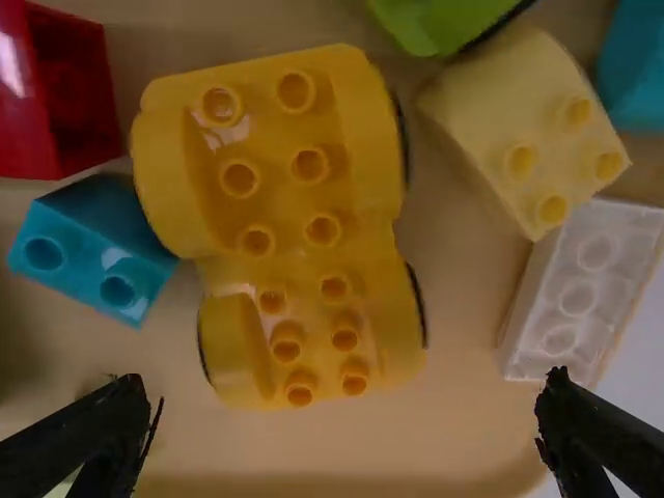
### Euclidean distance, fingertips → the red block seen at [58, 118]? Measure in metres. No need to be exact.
About 0.09 metres from the red block seen at [58, 118].

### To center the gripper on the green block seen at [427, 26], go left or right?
Right, no doubt.

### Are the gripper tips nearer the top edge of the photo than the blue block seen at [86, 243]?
No.

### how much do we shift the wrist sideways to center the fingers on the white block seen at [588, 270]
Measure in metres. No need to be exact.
Roughly 0.08 metres right.

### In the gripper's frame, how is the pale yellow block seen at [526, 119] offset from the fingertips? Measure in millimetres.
In the gripper's frame, the offset from the fingertips to the pale yellow block seen at [526, 119] is 45 millimetres right, 59 millimetres up and 32 millimetres forward.

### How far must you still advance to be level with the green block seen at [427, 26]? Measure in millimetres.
That'd be 29 millimetres.

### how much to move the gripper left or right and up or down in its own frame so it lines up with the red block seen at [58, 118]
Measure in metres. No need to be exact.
The alignment correction needed for the red block seen at [58, 118] in the gripper's own frame is 0.06 metres left and 0.06 metres up.

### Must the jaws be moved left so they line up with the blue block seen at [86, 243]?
Yes.

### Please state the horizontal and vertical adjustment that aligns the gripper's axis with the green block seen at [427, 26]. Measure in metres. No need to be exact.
The alignment correction needed for the green block seen at [427, 26] in the gripper frame is 0.02 metres right and 0.08 metres up.

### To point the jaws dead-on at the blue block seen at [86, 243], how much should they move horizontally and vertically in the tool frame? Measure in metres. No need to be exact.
To line the gripper up with the blue block seen at [86, 243] in its own frame, it should move 0.06 metres left and 0.04 metres up.

